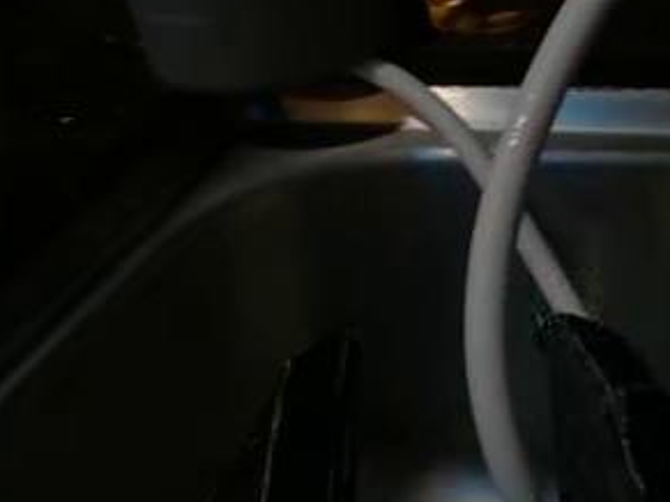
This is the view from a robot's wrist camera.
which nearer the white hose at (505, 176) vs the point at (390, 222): The white hose at (505, 176).
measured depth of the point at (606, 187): 341 millimeters.
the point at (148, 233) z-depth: 355 millimeters.
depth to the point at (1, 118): 405 millimeters.
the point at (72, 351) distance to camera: 316 millimeters.
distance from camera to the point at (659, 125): 332 millimeters.
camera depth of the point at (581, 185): 345 millimeters.
